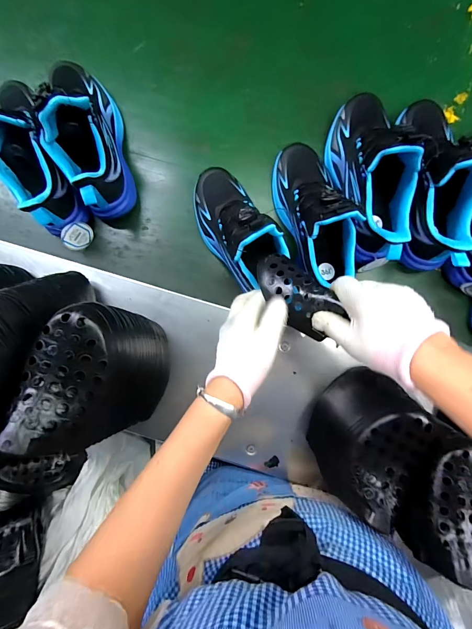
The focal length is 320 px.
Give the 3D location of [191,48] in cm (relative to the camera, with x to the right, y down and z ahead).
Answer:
(-7.4, -44.5, 52.9)

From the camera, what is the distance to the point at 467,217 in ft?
1.442

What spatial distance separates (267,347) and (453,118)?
20.95 inches

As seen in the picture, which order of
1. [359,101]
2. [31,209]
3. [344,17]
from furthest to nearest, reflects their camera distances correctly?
[344,17]
[359,101]
[31,209]

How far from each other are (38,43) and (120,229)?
1.107ft

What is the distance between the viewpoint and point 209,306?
0.508m

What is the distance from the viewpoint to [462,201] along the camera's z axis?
45.0 centimetres

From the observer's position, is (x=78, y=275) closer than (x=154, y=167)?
Yes

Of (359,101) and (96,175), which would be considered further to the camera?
(359,101)

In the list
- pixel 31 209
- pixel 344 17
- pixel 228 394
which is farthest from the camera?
pixel 344 17

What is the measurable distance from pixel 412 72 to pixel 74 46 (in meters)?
0.567

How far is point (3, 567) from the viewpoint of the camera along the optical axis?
470mm

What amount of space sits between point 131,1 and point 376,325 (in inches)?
26.53

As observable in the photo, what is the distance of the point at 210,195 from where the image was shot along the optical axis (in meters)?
0.481

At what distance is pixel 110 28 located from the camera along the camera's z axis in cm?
53.6

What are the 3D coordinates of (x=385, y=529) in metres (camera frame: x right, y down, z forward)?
(0.166, 0.238, 0.349)

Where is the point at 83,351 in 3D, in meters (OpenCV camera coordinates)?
(-0.149, 0.037, 0.309)

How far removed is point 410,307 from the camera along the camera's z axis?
29.4 centimetres

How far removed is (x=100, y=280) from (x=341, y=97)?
0.496 m

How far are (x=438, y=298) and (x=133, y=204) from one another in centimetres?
54.3

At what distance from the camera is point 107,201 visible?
0.475 m

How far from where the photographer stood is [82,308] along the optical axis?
1.038 feet
